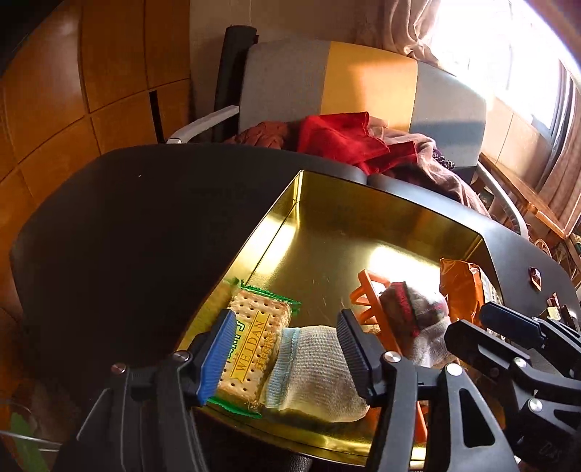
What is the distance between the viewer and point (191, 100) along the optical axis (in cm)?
109.1

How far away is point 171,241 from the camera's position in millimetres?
263

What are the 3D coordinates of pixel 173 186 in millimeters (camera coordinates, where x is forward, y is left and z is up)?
(350, 201, 119)

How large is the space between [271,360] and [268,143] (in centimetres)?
64.0

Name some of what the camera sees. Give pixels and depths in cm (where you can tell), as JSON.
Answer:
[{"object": "grey-and-red sock", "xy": [418, 320], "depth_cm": 11.9}, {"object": "orange plastic rack", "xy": [367, 298]}, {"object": "pale sock", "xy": [309, 367], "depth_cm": 12.5}, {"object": "orange snack bag", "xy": [461, 287], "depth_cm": 15.8}, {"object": "grey-and-yellow chair", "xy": [363, 80], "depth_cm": 65.1}, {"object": "gold tin", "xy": [327, 203], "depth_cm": 29.0}]

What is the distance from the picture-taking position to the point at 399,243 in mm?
266

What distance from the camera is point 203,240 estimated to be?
265 millimetres

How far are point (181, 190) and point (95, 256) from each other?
0.182 meters

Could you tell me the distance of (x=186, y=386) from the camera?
0.206 ft

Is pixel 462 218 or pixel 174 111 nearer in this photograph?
pixel 462 218

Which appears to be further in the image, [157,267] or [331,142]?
[331,142]

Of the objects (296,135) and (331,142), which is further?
(296,135)

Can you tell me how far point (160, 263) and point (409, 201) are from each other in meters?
0.313

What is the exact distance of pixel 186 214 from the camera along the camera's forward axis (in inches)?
11.75

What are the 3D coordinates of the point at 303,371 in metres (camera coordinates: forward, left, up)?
(0.125, -0.011, -0.073)

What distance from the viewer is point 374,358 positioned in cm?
7.5

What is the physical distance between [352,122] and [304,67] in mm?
344

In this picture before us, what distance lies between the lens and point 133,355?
0.161 m
